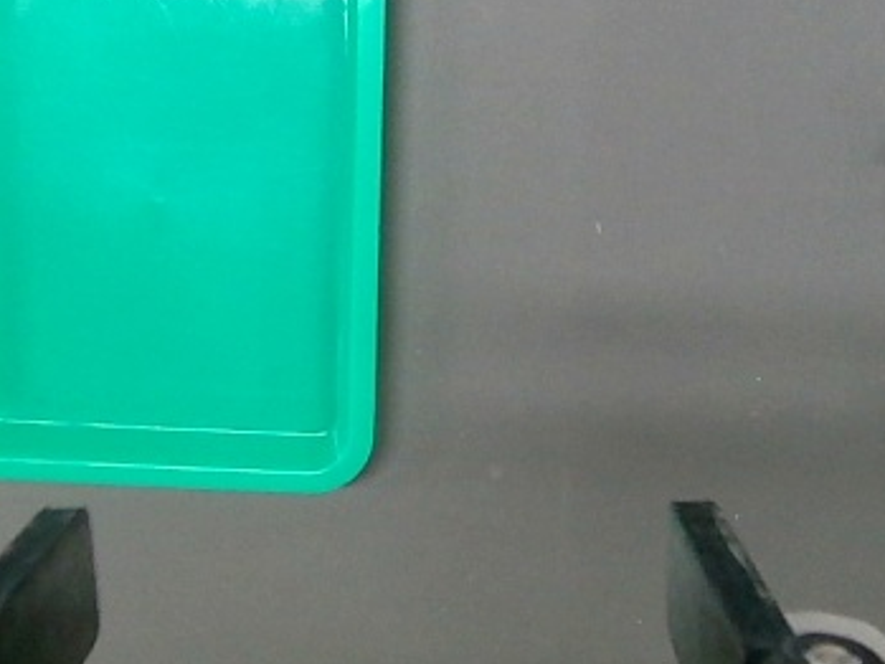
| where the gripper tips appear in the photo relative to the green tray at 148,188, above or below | below |
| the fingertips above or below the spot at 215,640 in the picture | above |
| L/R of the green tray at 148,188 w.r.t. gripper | left |
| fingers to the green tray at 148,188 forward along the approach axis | 41.0 centimeters |
